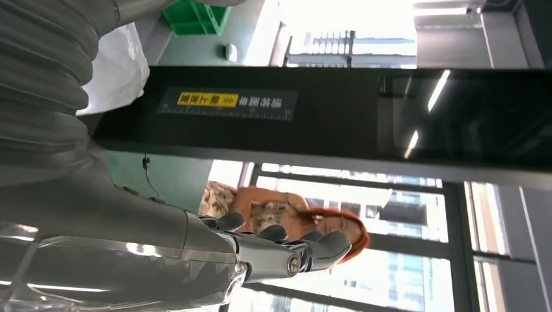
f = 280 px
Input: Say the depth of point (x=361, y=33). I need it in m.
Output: It's about 3.609 metres away.
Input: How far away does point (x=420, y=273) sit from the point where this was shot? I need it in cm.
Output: 262.3 centimetres or so.
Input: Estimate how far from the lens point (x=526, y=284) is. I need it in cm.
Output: Its depth is about 224.2 centimetres.
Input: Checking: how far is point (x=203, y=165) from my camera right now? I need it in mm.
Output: The depth is 787 millimetres.
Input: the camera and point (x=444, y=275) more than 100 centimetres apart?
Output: Yes
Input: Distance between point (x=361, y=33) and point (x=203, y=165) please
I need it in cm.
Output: Straight line: 352.5 centimetres.
